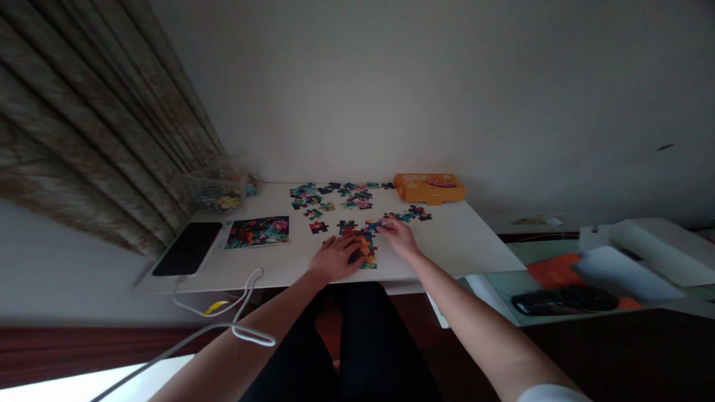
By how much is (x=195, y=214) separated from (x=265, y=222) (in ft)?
0.684

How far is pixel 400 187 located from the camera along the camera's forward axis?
2.191ft

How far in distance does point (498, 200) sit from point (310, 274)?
1311 mm

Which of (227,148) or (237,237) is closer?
(237,237)

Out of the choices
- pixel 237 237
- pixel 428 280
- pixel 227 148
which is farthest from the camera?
pixel 227 148

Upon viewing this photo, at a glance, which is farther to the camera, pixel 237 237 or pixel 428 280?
pixel 237 237

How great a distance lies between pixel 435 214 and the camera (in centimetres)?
62.1

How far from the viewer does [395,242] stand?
44.3 centimetres

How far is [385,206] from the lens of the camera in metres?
0.630

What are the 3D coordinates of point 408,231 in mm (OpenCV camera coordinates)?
(125, 103, 461)

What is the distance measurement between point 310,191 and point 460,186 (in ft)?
1.778

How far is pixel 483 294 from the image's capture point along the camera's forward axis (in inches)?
26.95

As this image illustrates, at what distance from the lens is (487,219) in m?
1.203

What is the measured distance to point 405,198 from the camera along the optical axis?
0.643m

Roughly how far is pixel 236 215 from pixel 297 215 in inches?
6.91

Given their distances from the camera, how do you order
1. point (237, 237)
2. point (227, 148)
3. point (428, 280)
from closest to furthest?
point (428, 280)
point (237, 237)
point (227, 148)

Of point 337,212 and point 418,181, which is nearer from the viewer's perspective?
point 337,212

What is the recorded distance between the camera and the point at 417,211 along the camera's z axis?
2.039 feet

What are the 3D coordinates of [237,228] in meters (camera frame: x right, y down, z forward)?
(-0.338, 0.102, 0.504)

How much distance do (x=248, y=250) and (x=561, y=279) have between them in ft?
3.434

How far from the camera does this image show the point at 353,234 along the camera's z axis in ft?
1.690

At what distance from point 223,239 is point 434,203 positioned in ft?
2.197

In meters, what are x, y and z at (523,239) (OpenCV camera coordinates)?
(1.041, 0.323, 1.198)
